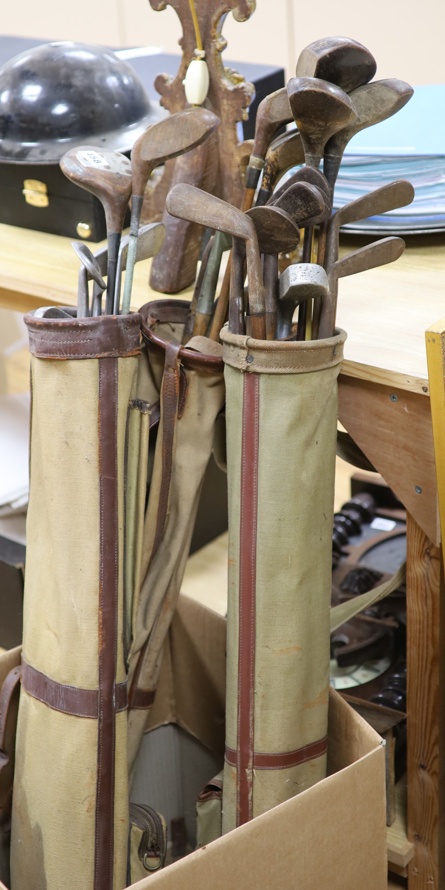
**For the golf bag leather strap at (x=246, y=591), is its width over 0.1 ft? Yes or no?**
No.

